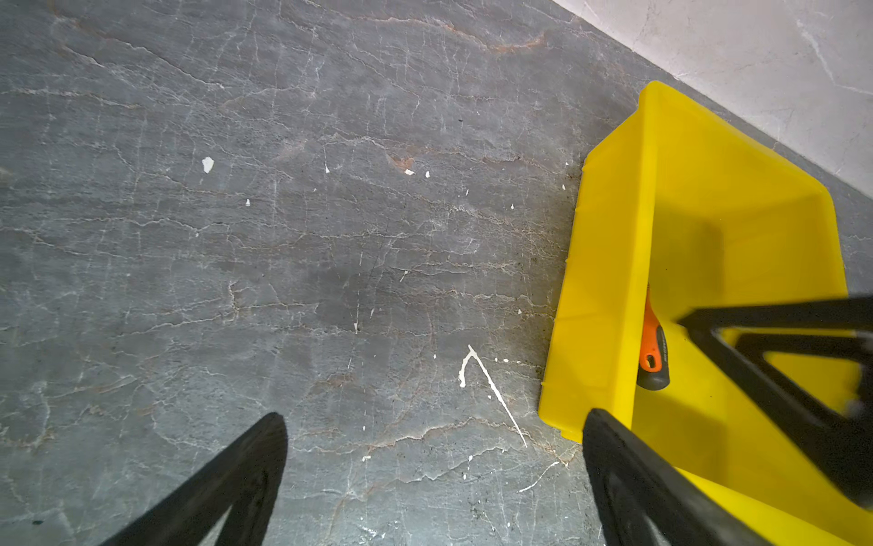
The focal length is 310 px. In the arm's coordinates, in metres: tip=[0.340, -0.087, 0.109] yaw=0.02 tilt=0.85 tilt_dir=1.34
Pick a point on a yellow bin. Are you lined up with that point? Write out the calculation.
Yellow bin: at (701, 219)
Where the gripper would land if lowered vertically: (389, 415)
Error right in the picture ≈ 0.296 m
Error up in the picture ≈ 0.154 m
Picture right, in the arm's axes = (cos(yaw), sin(yaw)) = (cos(0.02), sin(0.02)) = (1.000, 0.020)
Picture up, in the arm's axes = (-sin(yaw), cos(yaw)) = (-0.020, 1.000)
Move = error right · picture right + error up · picture up = 0.296 · (1.000, 0.020) + 0.154 · (-0.020, 1.000) = (0.293, 0.160) m
Goal = tip + move = (0.340, -0.087) + (0.293, 0.160) = (0.633, 0.073) m
Distance to move = √(0.293² + 0.160²) = 0.334 m
Lined up (within 0.02 m)? 0.334 ≥ 0.02, so no
